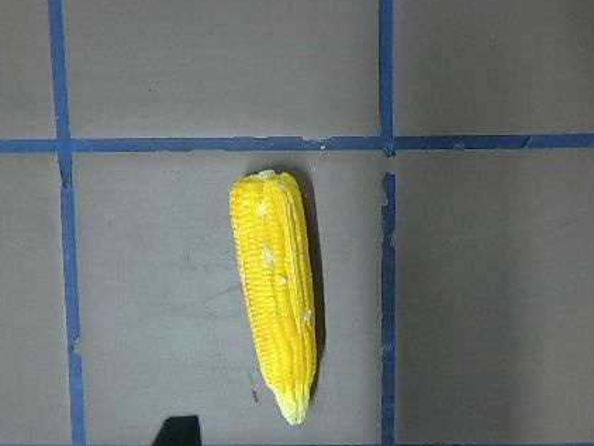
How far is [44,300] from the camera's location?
517mm

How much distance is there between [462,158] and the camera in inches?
18.67

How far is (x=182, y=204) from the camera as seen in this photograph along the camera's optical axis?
0.50 metres

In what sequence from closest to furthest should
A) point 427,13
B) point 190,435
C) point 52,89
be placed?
point 190,435
point 427,13
point 52,89

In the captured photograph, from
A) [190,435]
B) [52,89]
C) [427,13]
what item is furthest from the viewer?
[52,89]

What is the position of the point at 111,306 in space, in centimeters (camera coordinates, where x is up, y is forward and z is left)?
(-6.3, 51.4, 14.1)

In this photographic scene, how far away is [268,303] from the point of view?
0.46m

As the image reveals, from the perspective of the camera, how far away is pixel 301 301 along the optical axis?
1.508ft

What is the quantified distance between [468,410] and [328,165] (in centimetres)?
21.9

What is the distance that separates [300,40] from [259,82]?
0.04 meters

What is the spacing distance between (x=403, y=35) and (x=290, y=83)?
8.9 centimetres

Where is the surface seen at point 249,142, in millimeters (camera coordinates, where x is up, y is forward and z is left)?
(60, 485, 35)

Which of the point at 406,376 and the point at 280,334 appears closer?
the point at 280,334

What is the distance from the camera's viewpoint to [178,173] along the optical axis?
49.3 centimetres

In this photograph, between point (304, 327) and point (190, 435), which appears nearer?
point (190, 435)

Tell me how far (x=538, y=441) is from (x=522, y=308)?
10.7 cm

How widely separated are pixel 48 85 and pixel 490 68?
32.4cm

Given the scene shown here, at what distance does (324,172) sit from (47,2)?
235mm

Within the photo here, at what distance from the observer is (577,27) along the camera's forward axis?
452 mm

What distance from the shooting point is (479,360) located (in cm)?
49.8

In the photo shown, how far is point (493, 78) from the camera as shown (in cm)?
46.3

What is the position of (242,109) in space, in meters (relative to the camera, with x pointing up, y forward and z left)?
(0.084, 0.482, 0.040)
